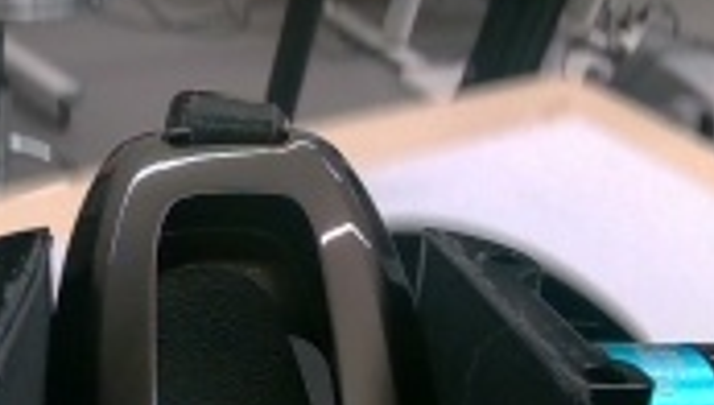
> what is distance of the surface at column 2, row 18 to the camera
about 39.7 inches
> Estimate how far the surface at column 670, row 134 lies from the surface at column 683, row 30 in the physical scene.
about 103.2 inches
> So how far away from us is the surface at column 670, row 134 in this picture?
about 28.7 inches
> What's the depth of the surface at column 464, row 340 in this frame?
about 3.8 inches
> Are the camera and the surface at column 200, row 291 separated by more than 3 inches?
yes
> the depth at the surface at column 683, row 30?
about 125.5 inches
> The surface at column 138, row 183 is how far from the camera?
about 4.0 inches
